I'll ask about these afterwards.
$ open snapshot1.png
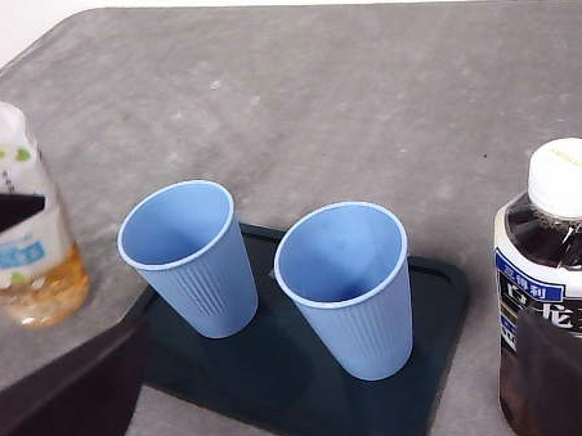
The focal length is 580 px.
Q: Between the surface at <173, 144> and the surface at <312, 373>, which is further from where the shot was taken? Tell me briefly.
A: The surface at <173, 144> is further away.
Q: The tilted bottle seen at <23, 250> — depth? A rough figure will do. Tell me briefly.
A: Somewhere near 0.44 m.
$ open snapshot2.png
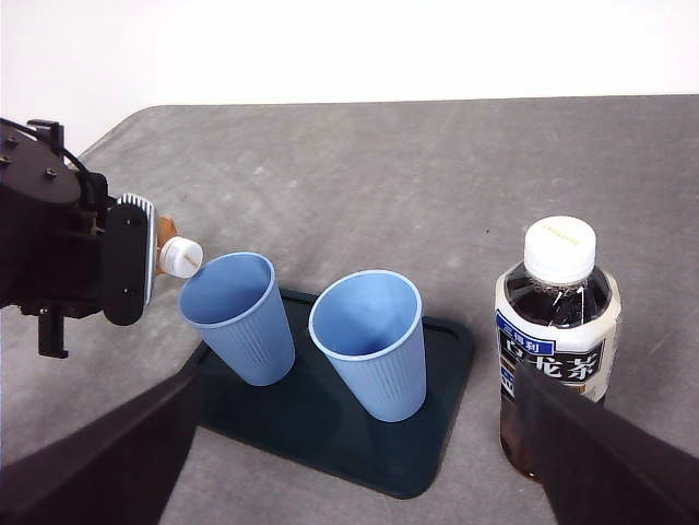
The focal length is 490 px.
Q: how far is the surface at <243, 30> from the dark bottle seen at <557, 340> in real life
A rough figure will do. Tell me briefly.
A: I get 0.73 m.
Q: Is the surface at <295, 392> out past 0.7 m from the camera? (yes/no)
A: no
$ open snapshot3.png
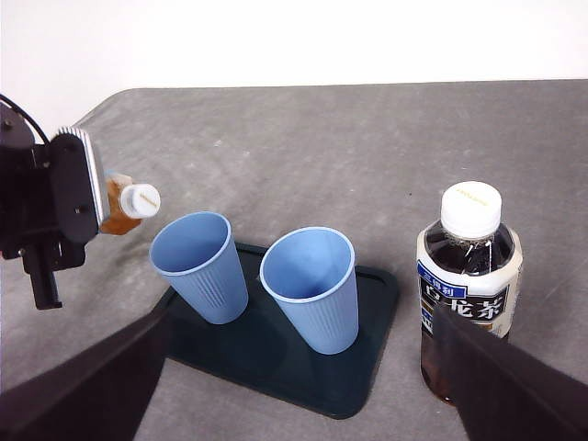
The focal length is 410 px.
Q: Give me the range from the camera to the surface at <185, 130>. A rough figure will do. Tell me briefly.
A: Roughly 0.78 m.
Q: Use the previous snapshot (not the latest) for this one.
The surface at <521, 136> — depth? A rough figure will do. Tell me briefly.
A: Depth: 0.65 m.
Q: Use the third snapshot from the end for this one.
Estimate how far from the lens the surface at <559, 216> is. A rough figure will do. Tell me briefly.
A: Somewhere near 0.23 m.
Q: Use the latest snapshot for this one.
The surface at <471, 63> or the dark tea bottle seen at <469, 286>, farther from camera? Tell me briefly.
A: The surface at <471, 63>, it's more distant.
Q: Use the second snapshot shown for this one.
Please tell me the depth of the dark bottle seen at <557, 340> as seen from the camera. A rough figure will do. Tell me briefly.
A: 0.24 m, roughly.
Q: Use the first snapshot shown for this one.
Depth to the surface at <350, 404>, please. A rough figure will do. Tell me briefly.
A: 0.39 m.
